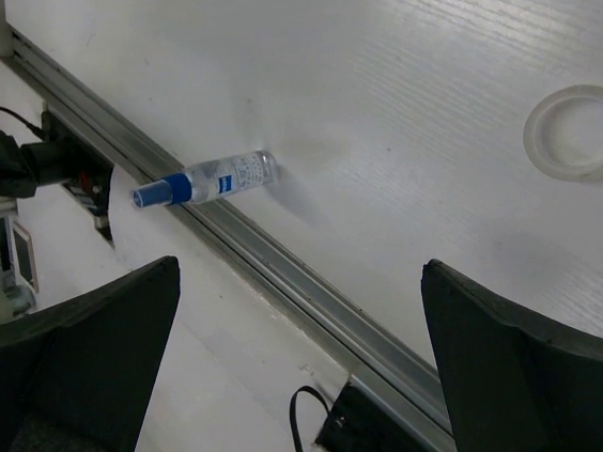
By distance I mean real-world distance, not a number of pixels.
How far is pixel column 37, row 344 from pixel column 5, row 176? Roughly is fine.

roughly 566 mm

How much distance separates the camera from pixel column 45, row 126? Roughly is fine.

roughly 666 mm

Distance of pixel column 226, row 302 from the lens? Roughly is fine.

roughly 478 mm

